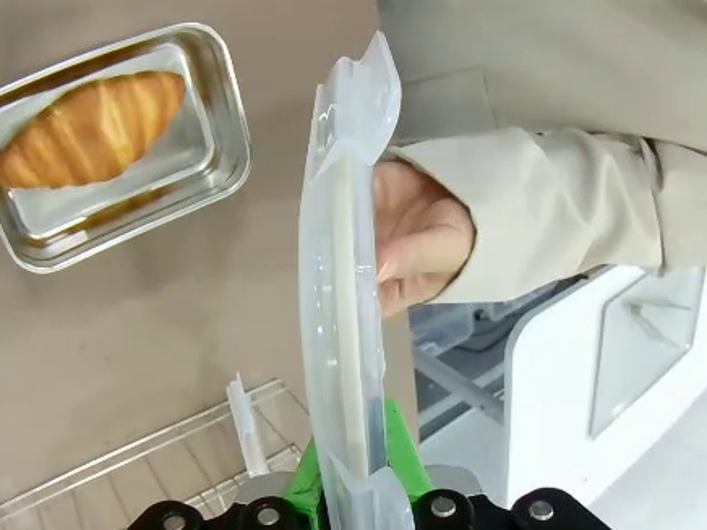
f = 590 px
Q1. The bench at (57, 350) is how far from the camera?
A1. It's 42.4 cm away.

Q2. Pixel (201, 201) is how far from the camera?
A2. It's 45.0 cm away.

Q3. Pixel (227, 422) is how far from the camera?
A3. It's 53.7 cm away.

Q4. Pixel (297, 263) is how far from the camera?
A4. It's 54.3 cm away.

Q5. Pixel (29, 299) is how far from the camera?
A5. It's 40.1 cm away.

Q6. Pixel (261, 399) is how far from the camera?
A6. It's 54.9 cm away.

